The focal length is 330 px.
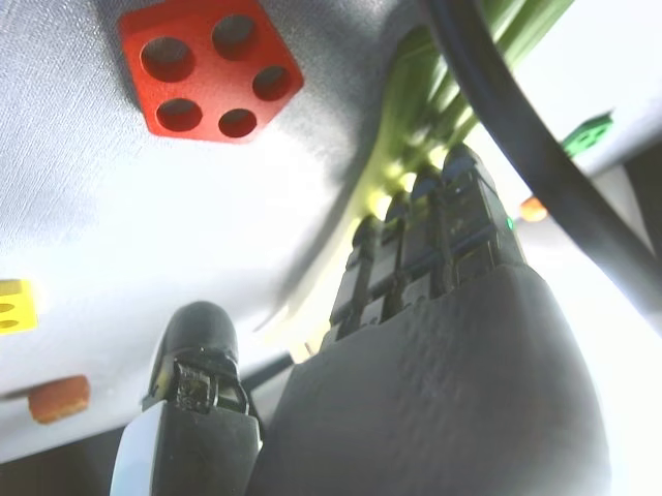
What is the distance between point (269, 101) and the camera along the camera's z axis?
129mm

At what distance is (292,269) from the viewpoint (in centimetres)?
28.4

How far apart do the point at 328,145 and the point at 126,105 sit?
0.089 m

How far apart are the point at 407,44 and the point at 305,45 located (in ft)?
0.137

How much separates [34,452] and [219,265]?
0.543 meters

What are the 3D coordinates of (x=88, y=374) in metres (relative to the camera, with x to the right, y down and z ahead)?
(-0.233, 0.105, 0.294)

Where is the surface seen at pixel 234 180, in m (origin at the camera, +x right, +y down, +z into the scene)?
(-0.058, -0.039, 0.168)

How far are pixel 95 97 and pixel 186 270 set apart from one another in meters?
0.127

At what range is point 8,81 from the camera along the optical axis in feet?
0.306

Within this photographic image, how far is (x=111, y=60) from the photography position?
0.333 feet

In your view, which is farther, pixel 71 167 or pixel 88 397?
pixel 88 397

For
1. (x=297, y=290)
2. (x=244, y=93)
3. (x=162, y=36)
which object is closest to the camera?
(x=162, y=36)

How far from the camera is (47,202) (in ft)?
0.435

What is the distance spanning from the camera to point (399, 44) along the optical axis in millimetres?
137

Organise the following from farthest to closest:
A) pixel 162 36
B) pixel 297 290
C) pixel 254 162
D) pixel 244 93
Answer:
pixel 297 290
pixel 254 162
pixel 244 93
pixel 162 36

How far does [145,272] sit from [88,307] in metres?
0.046

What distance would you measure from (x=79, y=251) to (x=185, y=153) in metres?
0.078

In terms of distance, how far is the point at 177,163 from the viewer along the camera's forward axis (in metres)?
0.145

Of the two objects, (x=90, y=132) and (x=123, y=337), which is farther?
(x=123, y=337)

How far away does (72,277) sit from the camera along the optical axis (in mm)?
176

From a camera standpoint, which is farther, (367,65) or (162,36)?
(367,65)

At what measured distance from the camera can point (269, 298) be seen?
0.320 m

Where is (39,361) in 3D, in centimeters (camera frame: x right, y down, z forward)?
(-22.3, 7.5, 23.6)
